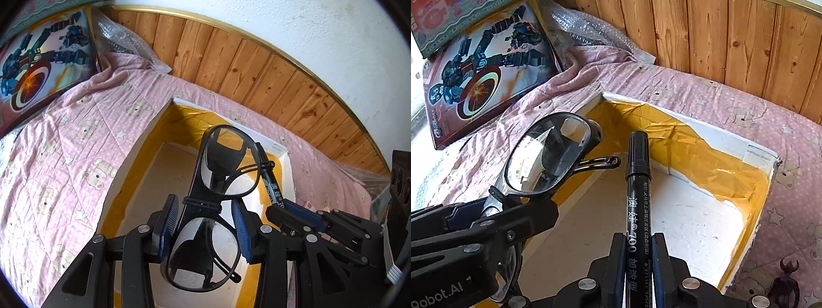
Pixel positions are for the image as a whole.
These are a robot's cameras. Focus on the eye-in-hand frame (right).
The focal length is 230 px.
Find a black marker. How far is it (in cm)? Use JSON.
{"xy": [637, 203], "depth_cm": 12.5}
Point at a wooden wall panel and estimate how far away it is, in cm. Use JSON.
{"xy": [749, 39], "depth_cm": 34.0}
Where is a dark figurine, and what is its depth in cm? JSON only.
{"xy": [786, 285], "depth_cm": 20.5}
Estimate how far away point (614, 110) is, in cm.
28.6
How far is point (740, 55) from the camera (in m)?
0.380
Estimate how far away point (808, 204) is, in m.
0.267
